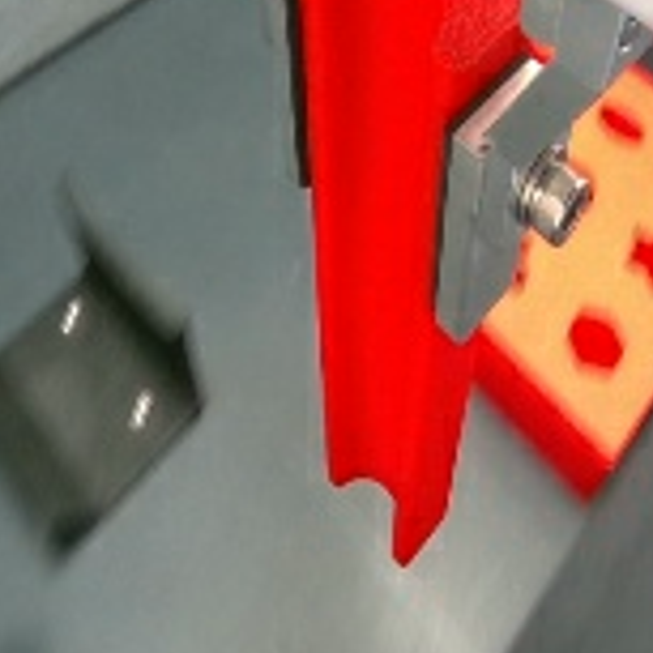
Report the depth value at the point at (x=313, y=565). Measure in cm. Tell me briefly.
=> Roughly 38.6 cm from the viewpoint.
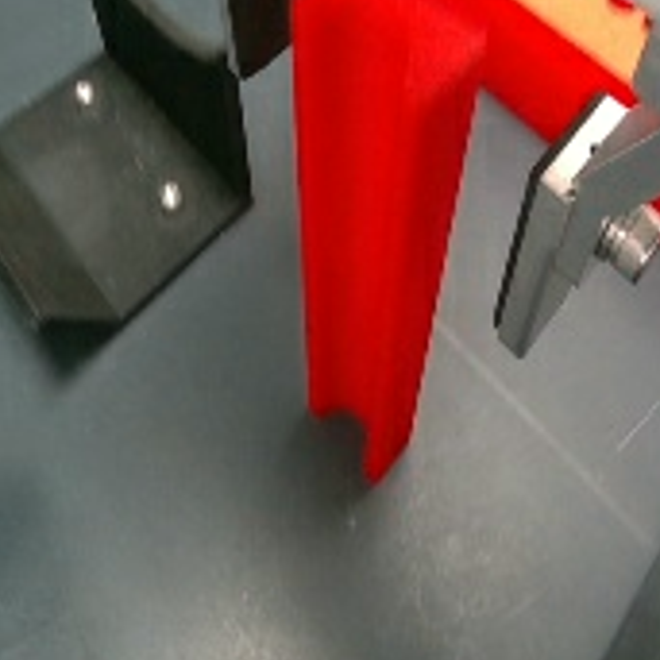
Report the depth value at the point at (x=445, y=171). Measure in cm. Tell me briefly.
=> Roughly 13.8 cm from the viewpoint.
